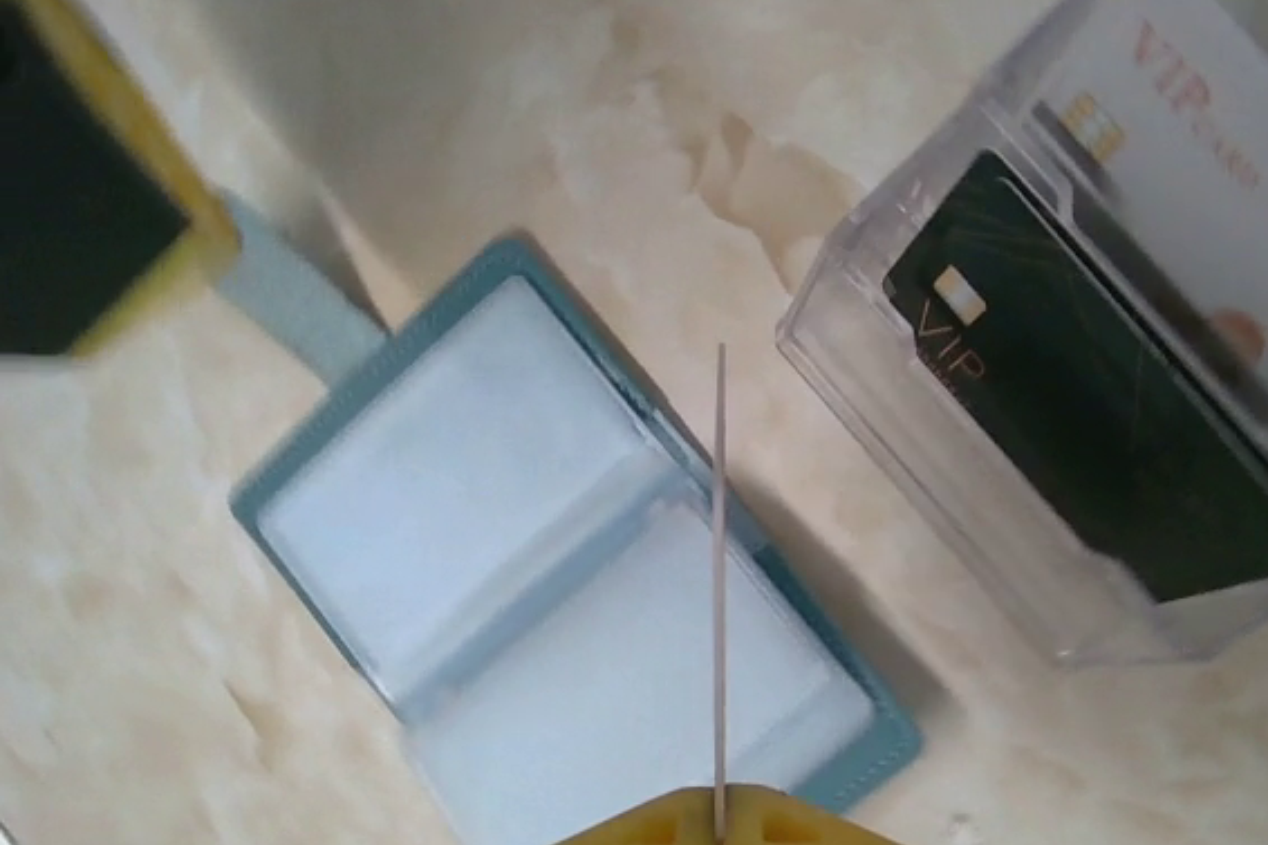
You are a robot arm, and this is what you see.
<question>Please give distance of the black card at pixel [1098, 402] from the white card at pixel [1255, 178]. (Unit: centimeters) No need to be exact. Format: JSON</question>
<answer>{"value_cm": 4}</answer>
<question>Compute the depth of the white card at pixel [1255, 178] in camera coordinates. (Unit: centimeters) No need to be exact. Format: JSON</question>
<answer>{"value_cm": 14}</answer>
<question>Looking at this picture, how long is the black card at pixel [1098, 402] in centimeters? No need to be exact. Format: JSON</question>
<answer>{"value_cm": 9}</answer>
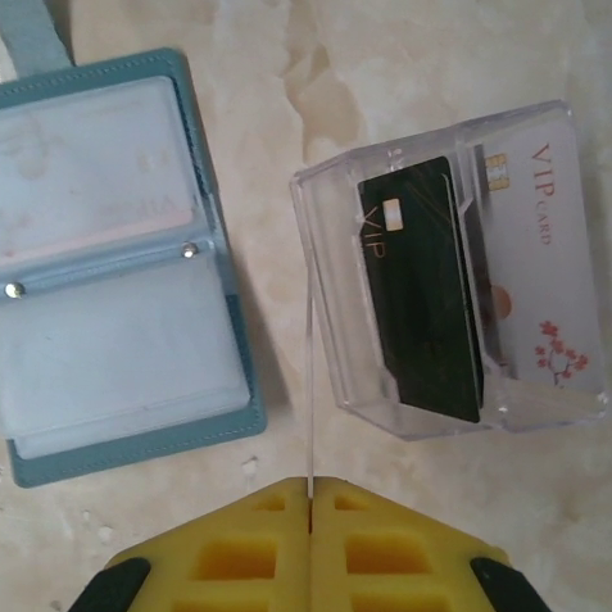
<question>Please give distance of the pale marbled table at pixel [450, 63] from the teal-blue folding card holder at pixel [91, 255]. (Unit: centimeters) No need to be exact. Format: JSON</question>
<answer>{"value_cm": 16}</answer>
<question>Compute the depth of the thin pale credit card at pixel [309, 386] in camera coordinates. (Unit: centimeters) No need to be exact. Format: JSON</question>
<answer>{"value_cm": 22}</answer>
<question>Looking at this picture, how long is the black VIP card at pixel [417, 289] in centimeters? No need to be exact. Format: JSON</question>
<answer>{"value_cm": 9}</answer>
